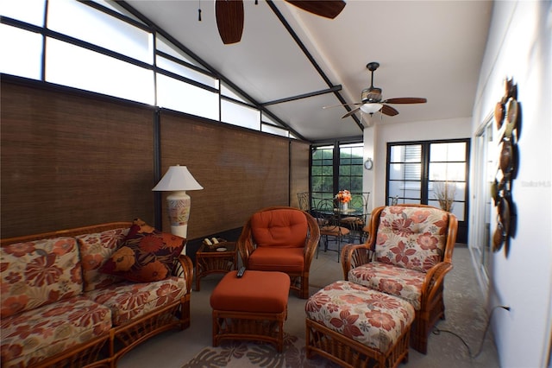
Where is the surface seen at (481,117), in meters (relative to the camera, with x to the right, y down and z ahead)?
(2.88, -0.92, 3.34)

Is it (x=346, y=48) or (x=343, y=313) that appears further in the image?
(x=346, y=48)

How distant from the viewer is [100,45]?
9.48ft

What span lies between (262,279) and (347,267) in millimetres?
814

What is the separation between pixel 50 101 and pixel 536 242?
3943mm

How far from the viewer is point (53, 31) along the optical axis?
2.53 m

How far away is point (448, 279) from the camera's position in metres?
3.22

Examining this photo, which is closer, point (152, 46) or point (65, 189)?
point (65, 189)

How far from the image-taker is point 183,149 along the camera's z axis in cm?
359

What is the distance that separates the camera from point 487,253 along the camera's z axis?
109 inches

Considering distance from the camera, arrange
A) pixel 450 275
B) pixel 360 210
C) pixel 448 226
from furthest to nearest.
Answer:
pixel 360 210, pixel 450 275, pixel 448 226

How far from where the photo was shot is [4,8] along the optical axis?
7.31 ft

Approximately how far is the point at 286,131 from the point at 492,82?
163 inches

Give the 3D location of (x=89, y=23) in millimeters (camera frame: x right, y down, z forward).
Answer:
(-2204, -1889, 2816)

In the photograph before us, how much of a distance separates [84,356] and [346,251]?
2.14m

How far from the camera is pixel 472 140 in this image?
177 inches

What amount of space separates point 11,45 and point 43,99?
1.74 ft

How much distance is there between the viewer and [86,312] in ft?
5.29

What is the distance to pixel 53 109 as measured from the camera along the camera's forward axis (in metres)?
2.40

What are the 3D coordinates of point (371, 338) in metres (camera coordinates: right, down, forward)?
(0.58, 0.93, 1.45)

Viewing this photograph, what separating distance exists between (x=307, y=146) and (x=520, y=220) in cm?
543

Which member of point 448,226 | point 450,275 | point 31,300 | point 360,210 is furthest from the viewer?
point 360,210

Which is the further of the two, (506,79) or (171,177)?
(171,177)
